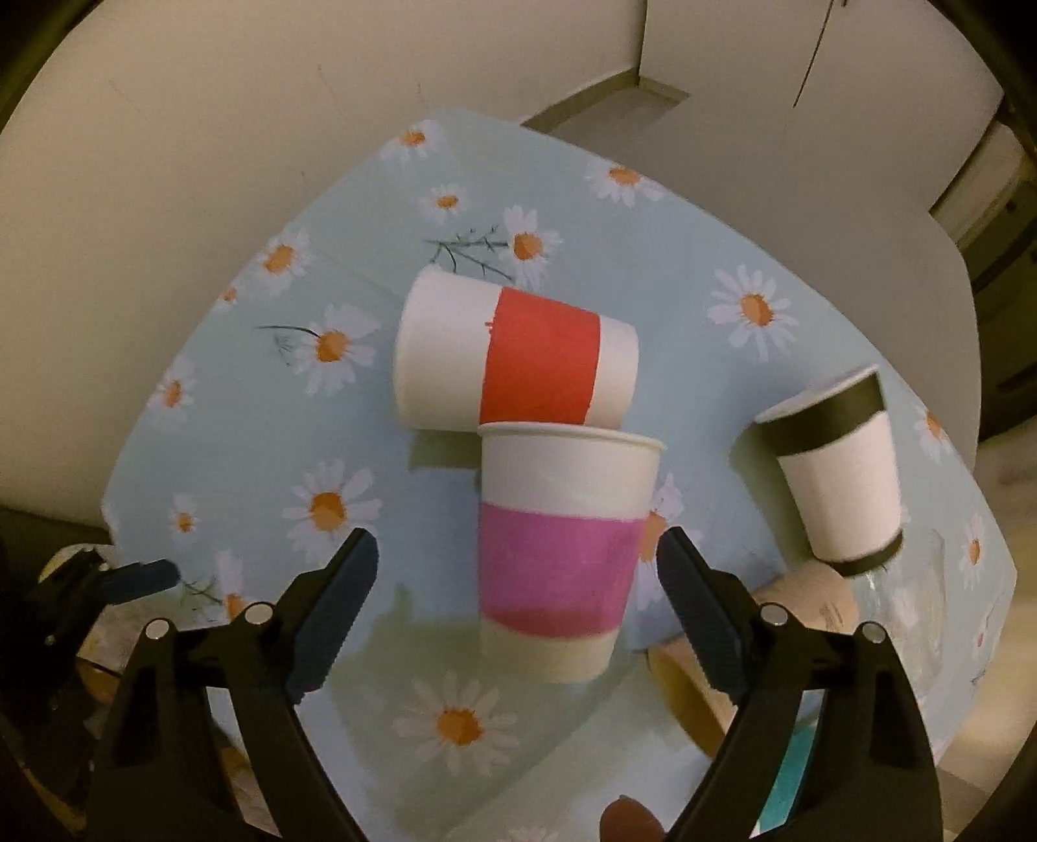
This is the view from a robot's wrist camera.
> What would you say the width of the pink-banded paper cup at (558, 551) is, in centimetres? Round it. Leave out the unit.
5
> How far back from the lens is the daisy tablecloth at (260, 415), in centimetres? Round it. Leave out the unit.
21
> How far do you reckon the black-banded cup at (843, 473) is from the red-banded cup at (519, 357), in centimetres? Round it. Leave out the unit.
15
